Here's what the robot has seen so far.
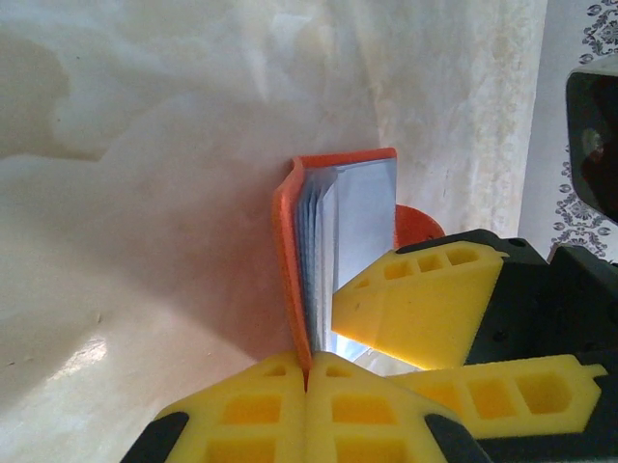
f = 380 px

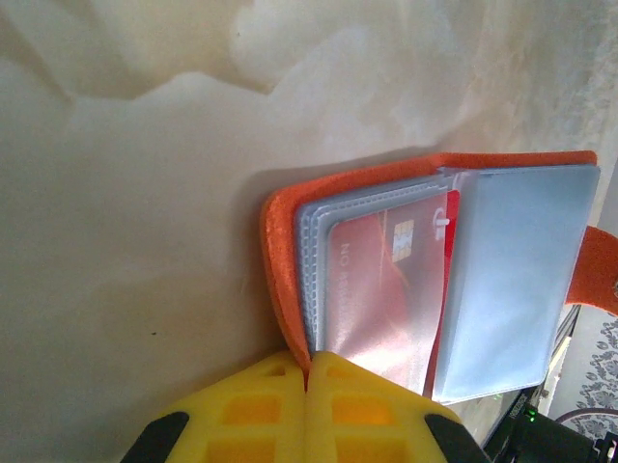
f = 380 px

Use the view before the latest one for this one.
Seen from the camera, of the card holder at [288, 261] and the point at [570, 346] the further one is the point at [570, 346].
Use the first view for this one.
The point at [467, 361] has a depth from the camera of 149 mm.
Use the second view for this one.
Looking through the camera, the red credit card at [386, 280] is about 100 mm away.
